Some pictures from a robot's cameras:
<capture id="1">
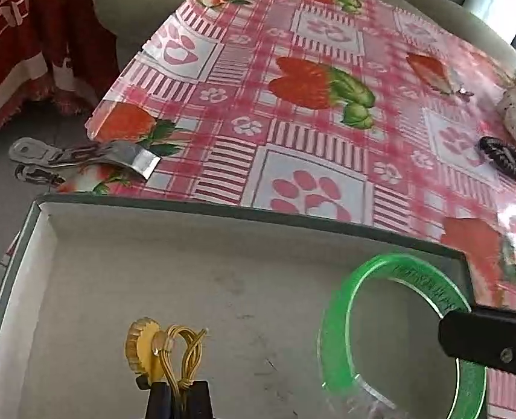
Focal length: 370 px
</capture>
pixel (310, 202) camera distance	21 centimetres
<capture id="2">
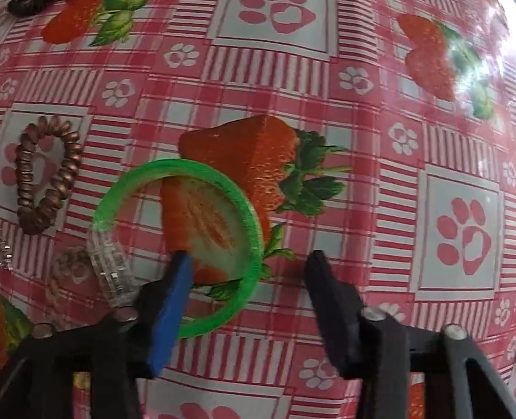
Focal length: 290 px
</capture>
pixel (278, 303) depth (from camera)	13 centimetres
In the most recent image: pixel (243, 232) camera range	13 centimetres
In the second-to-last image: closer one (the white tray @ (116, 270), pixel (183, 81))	The white tray @ (116, 270)
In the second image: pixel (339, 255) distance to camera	13 centimetres
